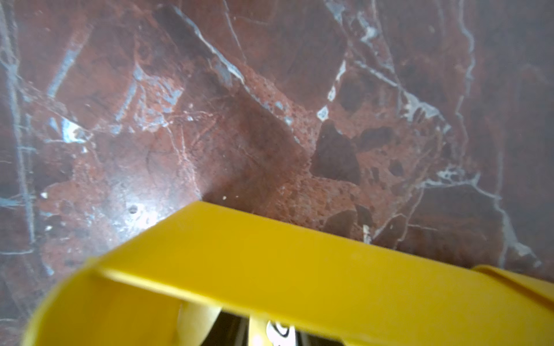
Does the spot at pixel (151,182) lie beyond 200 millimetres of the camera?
No
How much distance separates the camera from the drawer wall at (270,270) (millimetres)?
Maybe 53 millimetres.
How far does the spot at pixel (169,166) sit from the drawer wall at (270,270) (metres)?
Estimated: 0.071 metres.
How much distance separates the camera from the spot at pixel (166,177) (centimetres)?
Roughly 9.6 centimetres.
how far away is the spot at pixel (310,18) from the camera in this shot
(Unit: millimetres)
I'd say 90 millimetres.
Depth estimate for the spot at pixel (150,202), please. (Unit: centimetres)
The spot at pixel (150,202) sits about 9.7 centimetres away.
